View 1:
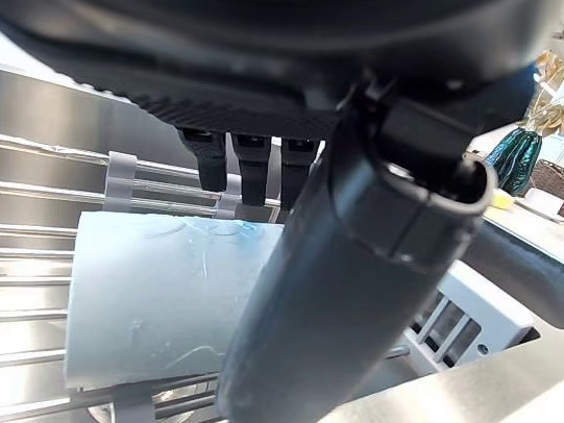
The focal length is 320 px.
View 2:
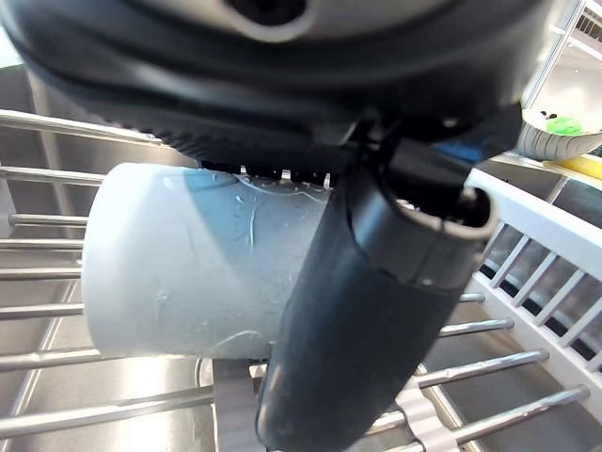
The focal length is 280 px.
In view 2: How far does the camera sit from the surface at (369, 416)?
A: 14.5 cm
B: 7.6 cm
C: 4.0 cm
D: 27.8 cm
B
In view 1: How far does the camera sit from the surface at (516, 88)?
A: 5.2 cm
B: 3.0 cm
A
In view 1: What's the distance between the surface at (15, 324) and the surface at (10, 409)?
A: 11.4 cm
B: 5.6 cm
A
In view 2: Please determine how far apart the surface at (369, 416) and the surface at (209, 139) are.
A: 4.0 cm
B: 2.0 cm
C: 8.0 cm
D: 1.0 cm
C
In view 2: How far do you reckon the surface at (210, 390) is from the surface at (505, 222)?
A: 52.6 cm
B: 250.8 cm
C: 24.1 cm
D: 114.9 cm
C
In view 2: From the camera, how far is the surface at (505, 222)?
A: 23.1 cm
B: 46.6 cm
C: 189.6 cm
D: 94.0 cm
A
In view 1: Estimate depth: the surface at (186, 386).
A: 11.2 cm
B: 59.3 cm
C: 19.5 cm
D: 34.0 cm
A
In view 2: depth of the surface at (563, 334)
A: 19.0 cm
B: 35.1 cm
A
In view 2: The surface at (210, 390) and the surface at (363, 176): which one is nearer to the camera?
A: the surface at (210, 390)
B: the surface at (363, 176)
B
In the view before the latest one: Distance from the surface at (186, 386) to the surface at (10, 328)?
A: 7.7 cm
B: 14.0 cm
B
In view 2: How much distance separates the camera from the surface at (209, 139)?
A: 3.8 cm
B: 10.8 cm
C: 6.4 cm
C
